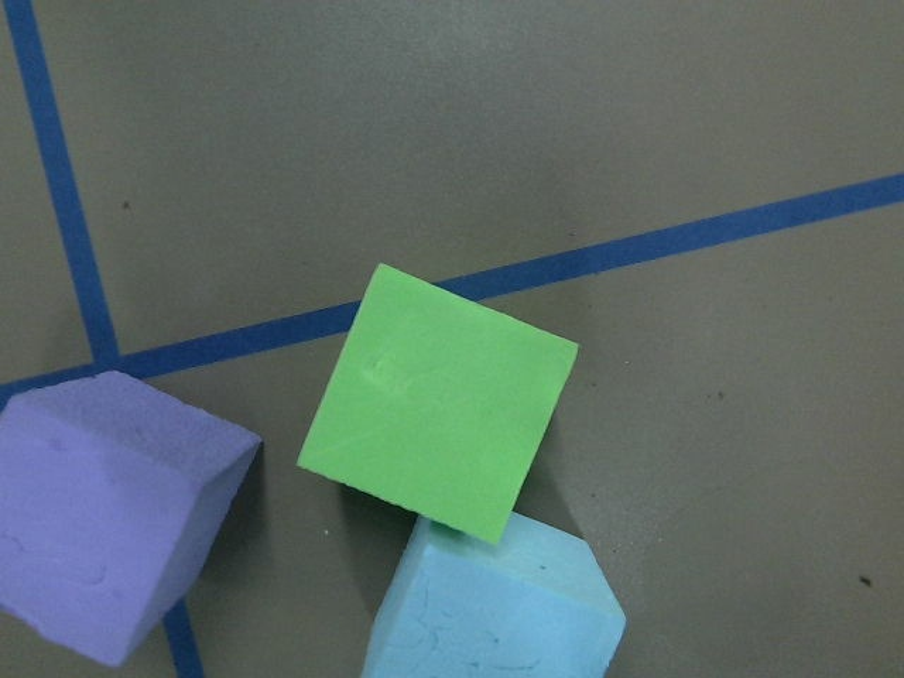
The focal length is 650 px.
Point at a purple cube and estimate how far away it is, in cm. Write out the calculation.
Pixel: (120, 476)
Edges: (37, 631), (149, 387)
Size in pixels = sqrt((149 - 37)^2 + (631 - 387)^2) = 268 px
Physical size ≈ 7.9 cm
Distance from the camera = focal length * physical size / size in pixels = 650 * 7.9 / 268 = 19.2 cm
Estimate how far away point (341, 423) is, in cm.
17.5
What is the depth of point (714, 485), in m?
0.24
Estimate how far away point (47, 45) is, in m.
0.23
